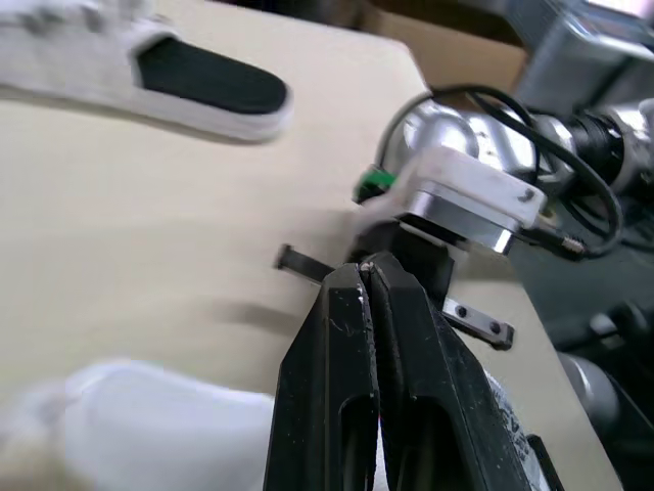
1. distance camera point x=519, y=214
~14.7 centimeters
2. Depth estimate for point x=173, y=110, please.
~30.2 centimeters
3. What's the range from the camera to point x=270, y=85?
~34.4 centimeters
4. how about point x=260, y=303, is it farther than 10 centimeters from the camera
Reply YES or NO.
YES
